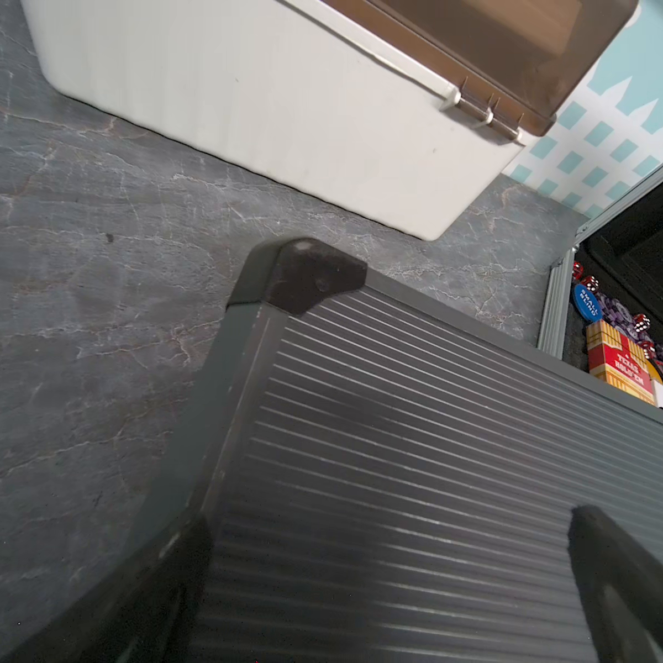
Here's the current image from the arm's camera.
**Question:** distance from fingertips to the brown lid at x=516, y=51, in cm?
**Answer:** 25 cm.

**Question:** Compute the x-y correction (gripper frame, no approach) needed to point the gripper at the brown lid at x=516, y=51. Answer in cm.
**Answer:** Right 8 cm, then up 12 cm.

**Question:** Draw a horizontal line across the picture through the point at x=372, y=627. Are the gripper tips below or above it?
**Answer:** Above.

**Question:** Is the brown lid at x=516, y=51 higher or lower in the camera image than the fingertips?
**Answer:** Higher.

